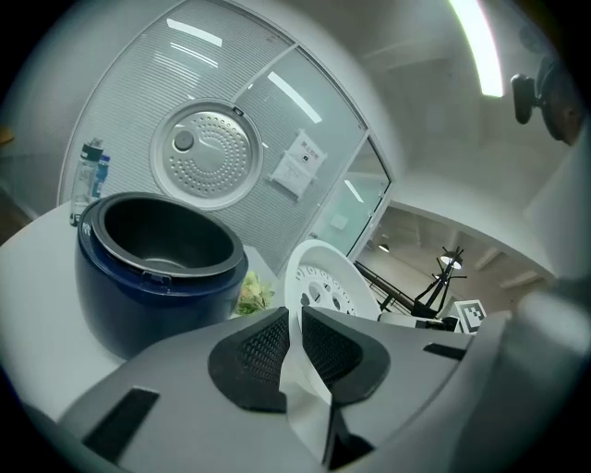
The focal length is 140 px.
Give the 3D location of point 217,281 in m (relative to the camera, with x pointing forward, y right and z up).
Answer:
(0.151, -0.091, -0.052)

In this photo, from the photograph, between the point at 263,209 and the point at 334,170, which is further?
the point at 334,170

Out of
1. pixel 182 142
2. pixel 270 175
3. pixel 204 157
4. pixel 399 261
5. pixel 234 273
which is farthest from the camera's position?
pixel 399 261

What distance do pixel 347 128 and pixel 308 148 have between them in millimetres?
525

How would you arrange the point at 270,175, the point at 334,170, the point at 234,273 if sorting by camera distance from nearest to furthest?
the point at 234,273 → the point at 270,175 → the point at 334,170

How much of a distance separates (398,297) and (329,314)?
80.91 inches

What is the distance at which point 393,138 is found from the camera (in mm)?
1415

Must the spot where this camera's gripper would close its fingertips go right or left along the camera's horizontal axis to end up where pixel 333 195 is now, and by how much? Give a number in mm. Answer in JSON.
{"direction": "right", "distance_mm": 399}

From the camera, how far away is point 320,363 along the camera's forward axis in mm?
78

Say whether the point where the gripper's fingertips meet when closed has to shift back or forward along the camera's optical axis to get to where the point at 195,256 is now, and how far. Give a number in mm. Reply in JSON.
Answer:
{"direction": "forward", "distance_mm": 171}

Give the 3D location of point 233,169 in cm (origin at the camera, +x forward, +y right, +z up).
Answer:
(31.8, -15.3, 17.5)

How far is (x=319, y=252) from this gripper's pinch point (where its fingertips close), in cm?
8.6

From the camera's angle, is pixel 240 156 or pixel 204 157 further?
pixel 240 156

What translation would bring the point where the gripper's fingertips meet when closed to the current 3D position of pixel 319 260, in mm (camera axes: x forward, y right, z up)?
(81, 27, 21)

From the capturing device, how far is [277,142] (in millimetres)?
932

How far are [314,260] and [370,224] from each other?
199.9 cm

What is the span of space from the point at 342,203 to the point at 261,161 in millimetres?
1384

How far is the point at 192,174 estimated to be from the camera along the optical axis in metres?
0.268

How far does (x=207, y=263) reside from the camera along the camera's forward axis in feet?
0.917

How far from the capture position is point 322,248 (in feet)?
0.606

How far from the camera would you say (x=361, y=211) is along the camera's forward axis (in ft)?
5.773

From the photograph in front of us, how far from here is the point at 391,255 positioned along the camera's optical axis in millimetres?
5504

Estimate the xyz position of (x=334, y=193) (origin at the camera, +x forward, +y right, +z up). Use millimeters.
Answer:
(1371, 424, 460)

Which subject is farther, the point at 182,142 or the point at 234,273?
the point at 182,142

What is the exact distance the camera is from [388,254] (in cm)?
560.0

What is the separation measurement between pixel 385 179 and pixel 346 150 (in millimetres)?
964

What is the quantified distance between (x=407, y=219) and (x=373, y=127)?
152.30 inches
